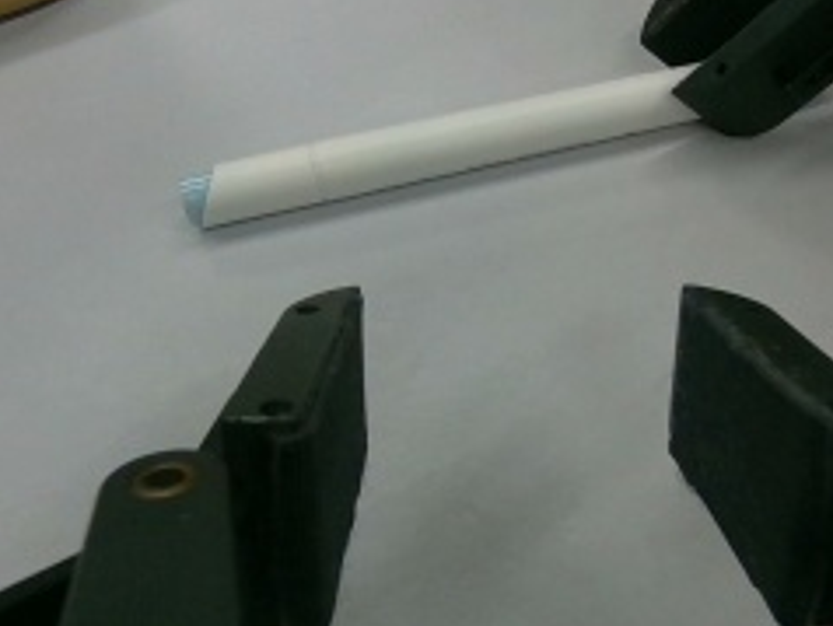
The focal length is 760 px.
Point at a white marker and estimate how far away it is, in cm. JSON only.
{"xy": [348, 166], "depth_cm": 16.2}
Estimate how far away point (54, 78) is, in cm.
19.4
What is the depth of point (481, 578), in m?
0.119
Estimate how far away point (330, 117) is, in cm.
18.1
